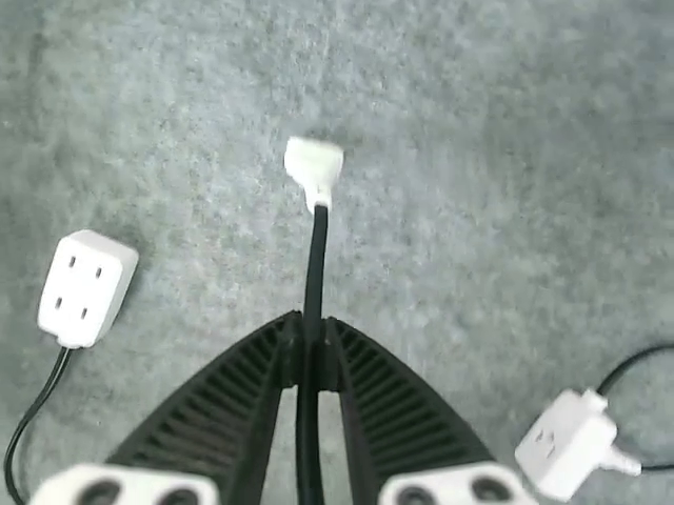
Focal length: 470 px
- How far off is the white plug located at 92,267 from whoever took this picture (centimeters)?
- 21.2 centimeters
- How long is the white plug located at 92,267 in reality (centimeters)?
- 5.5 centimeters
